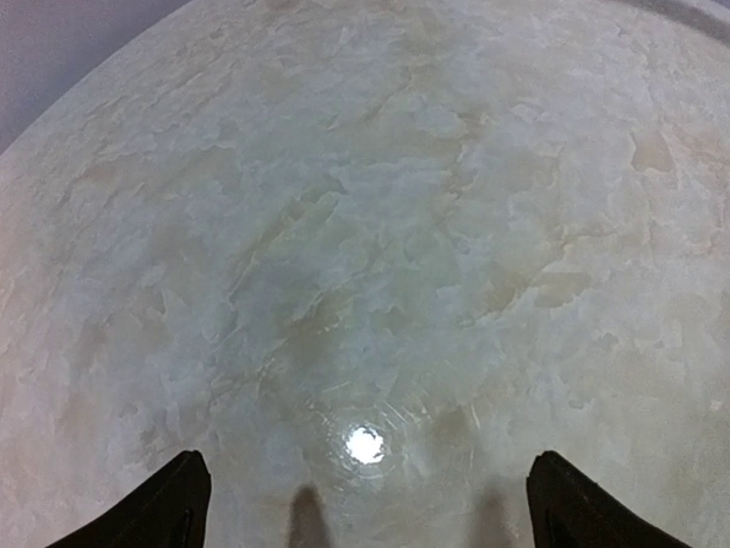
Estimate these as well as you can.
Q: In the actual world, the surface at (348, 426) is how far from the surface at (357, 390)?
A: Roughly 1.5 cm in a straight line.
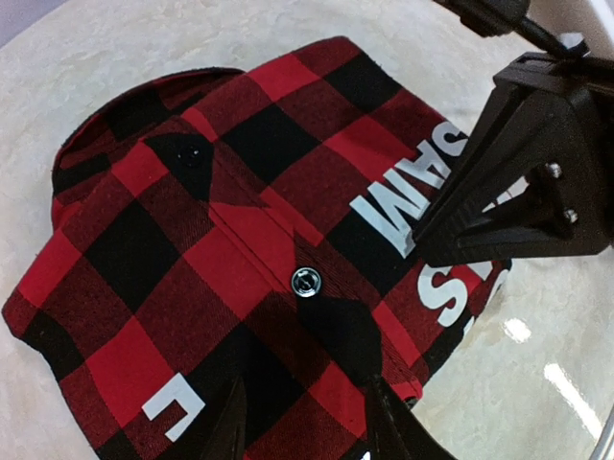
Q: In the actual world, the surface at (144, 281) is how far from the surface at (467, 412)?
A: Roughly 20.8 cm in a straight line.
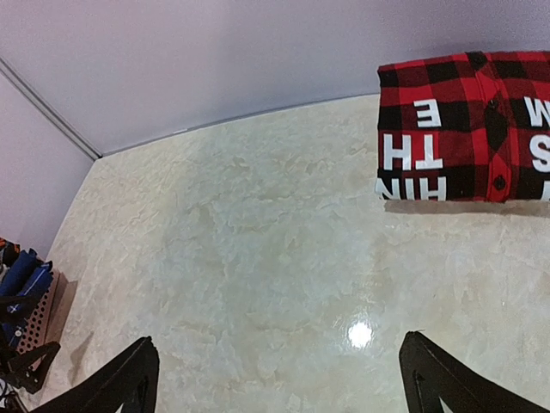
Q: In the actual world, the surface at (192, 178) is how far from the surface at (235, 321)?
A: Roughly 27.8 cm in a straight line.
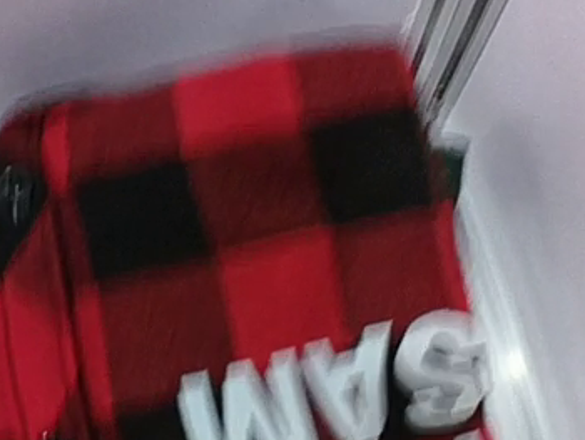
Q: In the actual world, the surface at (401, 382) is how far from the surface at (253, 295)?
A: Roughly 5.9 cm in a straight line.
